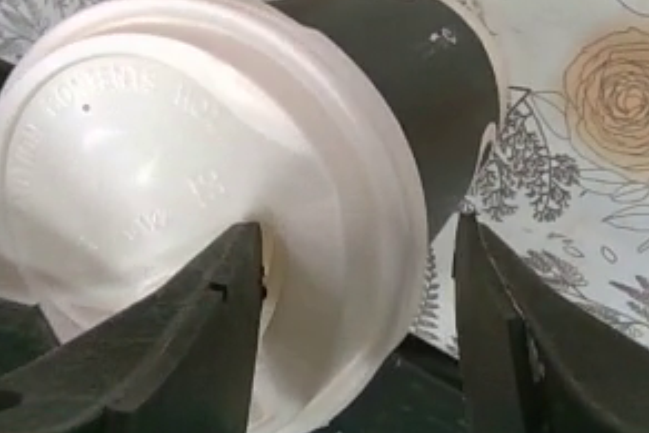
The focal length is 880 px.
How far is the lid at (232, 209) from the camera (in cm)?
16.1
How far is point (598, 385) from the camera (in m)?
0.080
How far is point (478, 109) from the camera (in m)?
0.236
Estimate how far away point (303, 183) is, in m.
0.142
